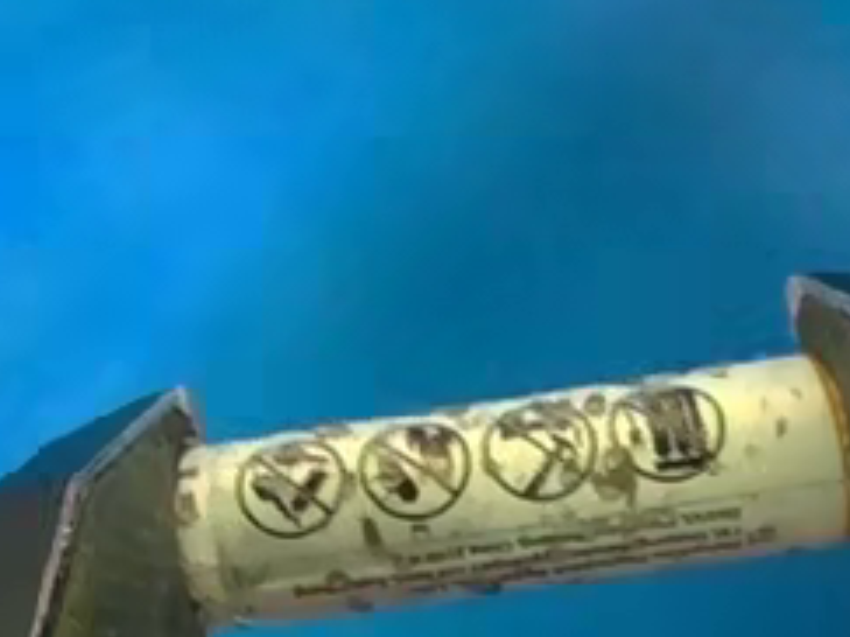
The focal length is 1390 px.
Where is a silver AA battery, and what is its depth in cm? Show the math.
Pixel: (355, 516)
Edges: (185, 541), (842, 445)
Apparent size = √((842 − 185)² + (541 − 445)²) = 664 px
Physical size ≈ 4.5 cm
Depth = focal length × physical size ÷ apparent size = 1390 × 4.5 ÷ 664 = 9.4 cm
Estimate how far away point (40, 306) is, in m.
0.146
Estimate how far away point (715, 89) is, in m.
0.148
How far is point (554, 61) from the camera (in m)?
0.150
